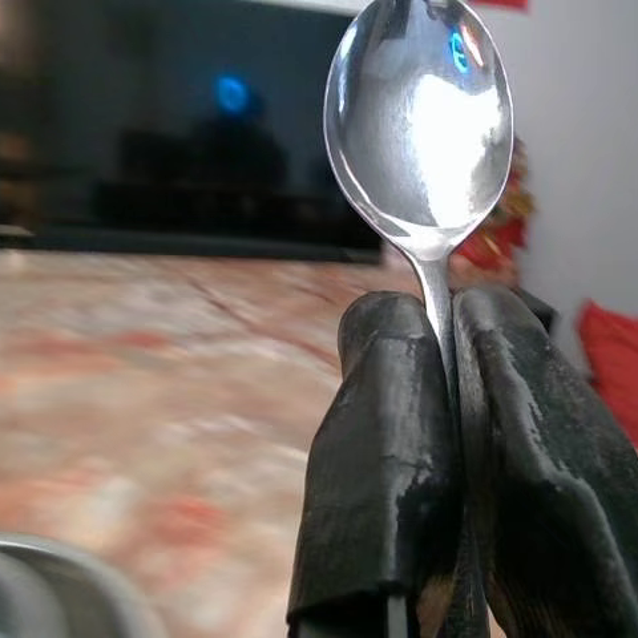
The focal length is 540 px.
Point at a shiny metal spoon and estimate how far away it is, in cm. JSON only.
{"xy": [418, 99], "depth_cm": 11.2}
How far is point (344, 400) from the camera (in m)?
0.070
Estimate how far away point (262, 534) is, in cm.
33.4
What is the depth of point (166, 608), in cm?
27.3
